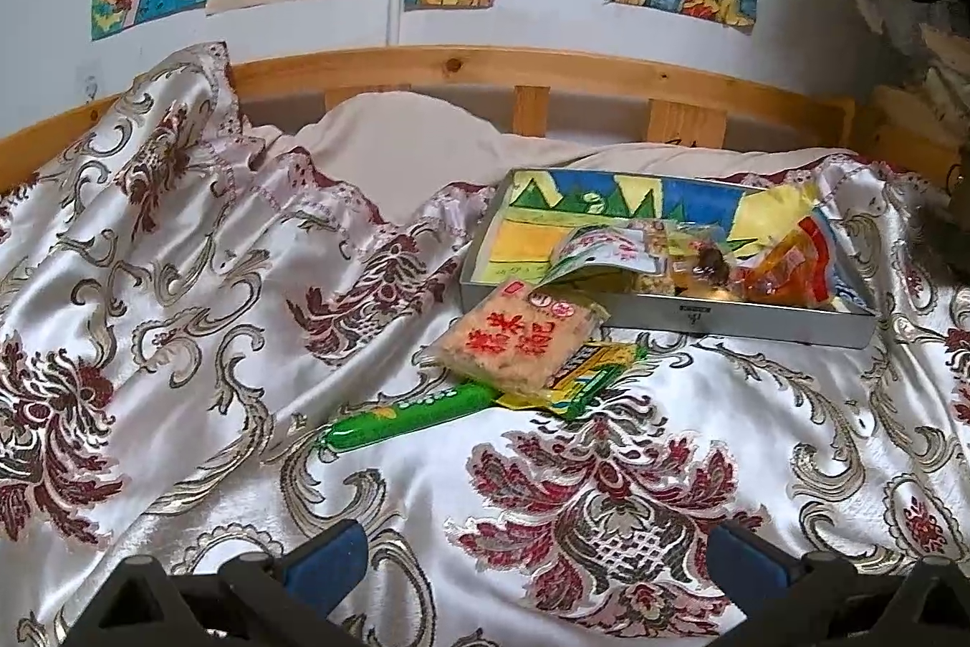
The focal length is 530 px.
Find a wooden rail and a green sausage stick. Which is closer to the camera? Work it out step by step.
Wooden rail: pixel (461, 66), depth ≈ 58.7 cm
Green sausage stick: pixel (405, 418), depth ≈ 29.8 cm
Compare the depths: 29.8 < 58.7
Answer: green sausage stick
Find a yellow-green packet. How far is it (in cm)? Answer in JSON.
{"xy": [579, 379], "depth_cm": 32.9}
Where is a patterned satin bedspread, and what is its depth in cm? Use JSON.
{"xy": [175, 299], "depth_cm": 36.8}
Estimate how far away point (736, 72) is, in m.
0.661
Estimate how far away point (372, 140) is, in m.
0.546
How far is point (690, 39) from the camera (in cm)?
62.9
